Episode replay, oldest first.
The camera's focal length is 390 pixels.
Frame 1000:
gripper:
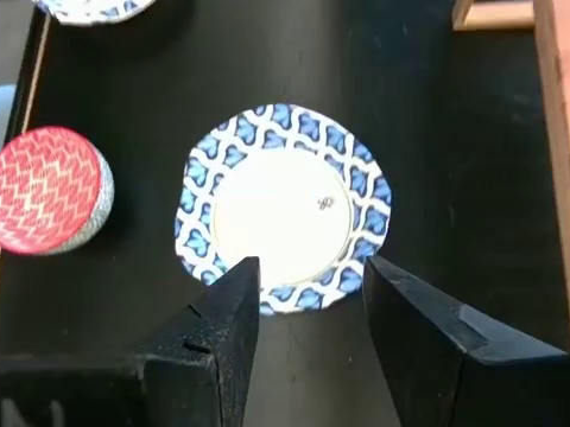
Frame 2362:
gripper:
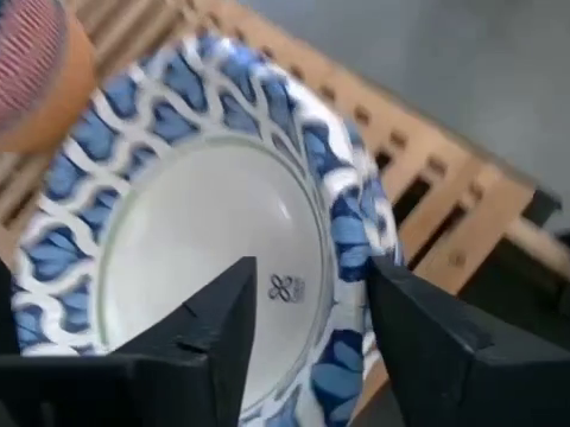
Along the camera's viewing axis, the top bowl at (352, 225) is 4.5 inches out.
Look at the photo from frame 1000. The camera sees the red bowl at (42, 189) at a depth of 13.9 inches.
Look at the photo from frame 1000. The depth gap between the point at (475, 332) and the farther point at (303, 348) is 10.8 inches.
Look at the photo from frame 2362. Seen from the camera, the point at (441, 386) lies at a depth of 2.7 inches.
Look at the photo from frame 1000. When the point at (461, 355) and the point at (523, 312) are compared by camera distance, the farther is the point at (523, 312).
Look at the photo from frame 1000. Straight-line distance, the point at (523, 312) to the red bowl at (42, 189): 17.2 inches.
